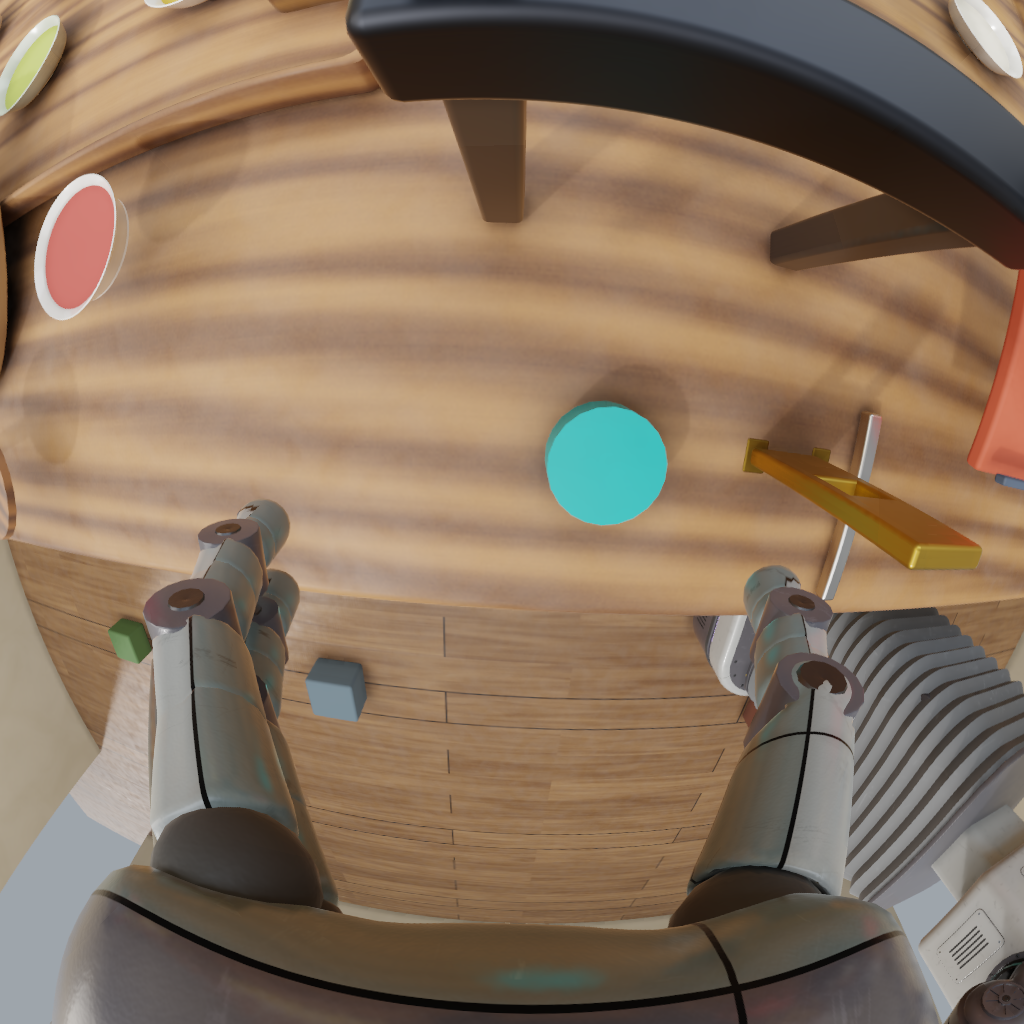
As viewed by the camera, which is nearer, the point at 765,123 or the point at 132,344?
the point at 765,123

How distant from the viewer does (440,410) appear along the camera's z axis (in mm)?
278

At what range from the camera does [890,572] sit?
0.313m

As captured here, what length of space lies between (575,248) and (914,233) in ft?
0.604

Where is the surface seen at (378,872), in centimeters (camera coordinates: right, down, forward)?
(-69.1, 186.7, 184.5)

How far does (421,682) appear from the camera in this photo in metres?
1.331

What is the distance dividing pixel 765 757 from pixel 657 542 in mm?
255

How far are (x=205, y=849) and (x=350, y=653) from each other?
1.409m

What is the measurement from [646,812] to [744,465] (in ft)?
6.066

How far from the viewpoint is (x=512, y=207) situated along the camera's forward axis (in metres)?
0.202

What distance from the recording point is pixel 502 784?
150.5 centimetres

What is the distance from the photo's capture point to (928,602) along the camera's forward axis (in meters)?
0.325

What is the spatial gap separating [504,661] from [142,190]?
129.9 cm

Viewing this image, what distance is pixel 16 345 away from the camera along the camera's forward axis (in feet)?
0.818

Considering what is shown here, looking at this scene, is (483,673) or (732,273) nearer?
(732,273)

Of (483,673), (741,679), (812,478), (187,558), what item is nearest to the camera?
(812,478)

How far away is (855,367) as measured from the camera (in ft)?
0.843

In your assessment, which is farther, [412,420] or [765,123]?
[412,420]

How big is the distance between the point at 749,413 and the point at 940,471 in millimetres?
214

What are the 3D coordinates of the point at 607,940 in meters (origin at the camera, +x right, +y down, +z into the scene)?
(0.008, 0.036, 0.027)

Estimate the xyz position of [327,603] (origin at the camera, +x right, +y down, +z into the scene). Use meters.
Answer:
(-0.525, 0.260, 1.241)

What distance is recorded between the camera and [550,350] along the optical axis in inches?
10.40

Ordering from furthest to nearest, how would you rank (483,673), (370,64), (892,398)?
1. (483,673)
2. (892,398)
3. (370,64)
